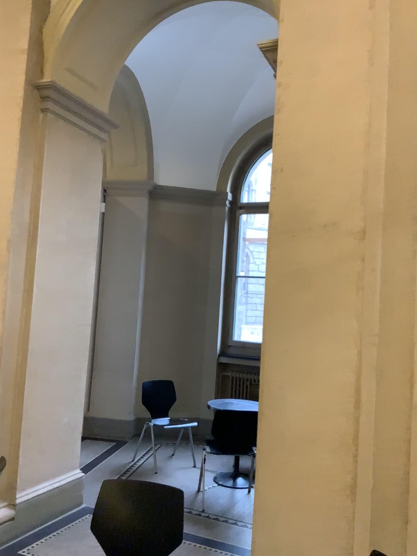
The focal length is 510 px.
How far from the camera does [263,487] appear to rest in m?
2.59

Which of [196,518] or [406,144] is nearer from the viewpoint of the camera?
[406,144]

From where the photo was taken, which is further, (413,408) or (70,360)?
(70,360)

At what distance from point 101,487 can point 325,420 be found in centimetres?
111

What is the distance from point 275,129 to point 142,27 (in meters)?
2.03

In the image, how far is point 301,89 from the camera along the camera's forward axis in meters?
2.69

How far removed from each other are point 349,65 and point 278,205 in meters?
0.77

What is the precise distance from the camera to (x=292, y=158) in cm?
268

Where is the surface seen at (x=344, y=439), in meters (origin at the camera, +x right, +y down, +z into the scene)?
(0.63, 0.75, 2.36)

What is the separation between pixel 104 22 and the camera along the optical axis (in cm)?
388

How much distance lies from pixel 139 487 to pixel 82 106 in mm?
2912

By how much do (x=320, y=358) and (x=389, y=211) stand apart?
2.61ft

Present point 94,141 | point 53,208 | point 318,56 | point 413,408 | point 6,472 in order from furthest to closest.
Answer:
point 94,141 → point 53,208 → point 6,472 → point 318,56 → point 413,408

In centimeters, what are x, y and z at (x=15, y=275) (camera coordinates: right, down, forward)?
(-133, -2, 352)

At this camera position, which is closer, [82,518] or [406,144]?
[406,144]

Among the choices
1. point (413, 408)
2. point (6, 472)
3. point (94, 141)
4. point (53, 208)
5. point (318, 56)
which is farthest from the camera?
point (94, 141)

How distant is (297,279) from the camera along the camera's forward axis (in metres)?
2.60

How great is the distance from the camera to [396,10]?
8.22 feet

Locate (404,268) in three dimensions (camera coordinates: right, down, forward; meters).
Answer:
(0.94, -0.05, 2.45)

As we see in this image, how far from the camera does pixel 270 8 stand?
11.4 ft

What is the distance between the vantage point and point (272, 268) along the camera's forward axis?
2675mm

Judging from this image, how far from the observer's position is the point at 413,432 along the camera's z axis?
2440 mm

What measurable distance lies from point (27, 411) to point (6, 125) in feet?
6.63
